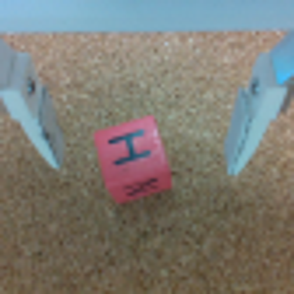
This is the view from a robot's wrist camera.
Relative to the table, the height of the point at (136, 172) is 1.8 inches.
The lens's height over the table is 8.6 inches.
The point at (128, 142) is 1.9 inches above the table.
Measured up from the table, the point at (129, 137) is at 1.9 inches.
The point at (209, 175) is 0.0 inches above the table.
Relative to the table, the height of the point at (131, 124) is 1.9 inches.
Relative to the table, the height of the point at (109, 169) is 1.9 inches.
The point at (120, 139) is 1.9 inches above the table.
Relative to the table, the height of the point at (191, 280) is 0.0 inches.
